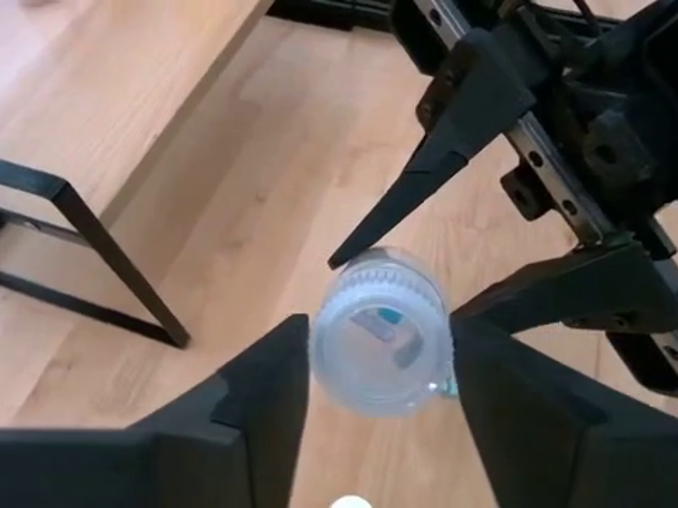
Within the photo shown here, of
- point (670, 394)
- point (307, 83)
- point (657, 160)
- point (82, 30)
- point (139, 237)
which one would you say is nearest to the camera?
point (657, 160)

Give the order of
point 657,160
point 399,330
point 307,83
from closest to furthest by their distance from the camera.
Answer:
point 399,330 < point 657,160 < point 307,83

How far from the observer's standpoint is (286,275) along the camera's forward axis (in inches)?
14.31

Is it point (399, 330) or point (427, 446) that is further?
point (427, 446)

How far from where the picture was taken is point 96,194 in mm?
221

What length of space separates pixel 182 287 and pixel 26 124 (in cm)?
15.6

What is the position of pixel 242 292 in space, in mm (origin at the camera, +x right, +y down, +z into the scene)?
(-75, 30, 356)

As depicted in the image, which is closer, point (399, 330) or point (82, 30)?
point (399, 330)

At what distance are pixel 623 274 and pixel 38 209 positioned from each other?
0.724 feet

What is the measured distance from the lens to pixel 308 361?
98 mm

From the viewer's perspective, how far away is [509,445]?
7.7 centimetres

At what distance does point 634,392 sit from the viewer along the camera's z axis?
1.035ft

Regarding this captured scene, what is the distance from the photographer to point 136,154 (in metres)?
0.234

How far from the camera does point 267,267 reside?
0.367m

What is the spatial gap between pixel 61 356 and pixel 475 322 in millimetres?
333

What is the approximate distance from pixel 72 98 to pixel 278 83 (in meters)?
0.255

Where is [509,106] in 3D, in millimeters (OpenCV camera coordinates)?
(49, -42, 132)

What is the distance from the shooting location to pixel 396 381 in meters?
0.103

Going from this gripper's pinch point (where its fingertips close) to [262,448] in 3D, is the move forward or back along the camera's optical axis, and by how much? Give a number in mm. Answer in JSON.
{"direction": "back", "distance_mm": 43}

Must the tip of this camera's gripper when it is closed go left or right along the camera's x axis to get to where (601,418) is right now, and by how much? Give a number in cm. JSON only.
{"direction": "right", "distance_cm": 2.4}

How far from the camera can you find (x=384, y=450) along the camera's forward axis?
29.7 centimetres

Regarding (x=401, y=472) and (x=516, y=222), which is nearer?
(x=401, y=472)

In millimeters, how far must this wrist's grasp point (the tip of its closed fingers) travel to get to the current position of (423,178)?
55

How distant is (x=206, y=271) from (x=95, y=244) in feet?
0.505

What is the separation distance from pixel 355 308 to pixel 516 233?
318 millimetres

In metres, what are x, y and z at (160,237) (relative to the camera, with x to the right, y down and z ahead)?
(-0.150, -0.014, 0.382)

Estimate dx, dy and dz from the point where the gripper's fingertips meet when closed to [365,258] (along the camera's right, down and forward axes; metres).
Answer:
(-0.002, -0.019, 0.021)
